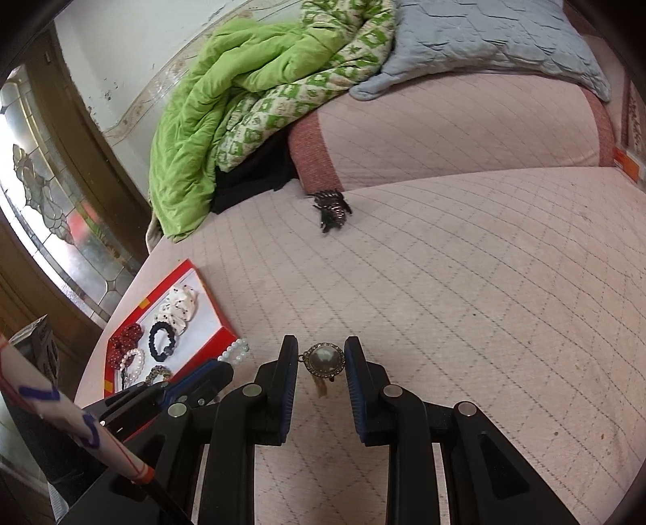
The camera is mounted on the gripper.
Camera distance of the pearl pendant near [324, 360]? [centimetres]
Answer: Estimated at 12.1 centimetres.
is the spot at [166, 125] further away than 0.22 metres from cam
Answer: yes
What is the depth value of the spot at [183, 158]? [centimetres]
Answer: Somewhere near 49.9 centimetres.
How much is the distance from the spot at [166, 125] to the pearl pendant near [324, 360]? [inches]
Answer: About 30.7 inches, straight-line.
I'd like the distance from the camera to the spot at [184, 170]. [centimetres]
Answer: The camera is 51.4 centimetres from the spot at [184, 170].
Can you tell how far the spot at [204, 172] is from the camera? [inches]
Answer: That's 22.5 inches.
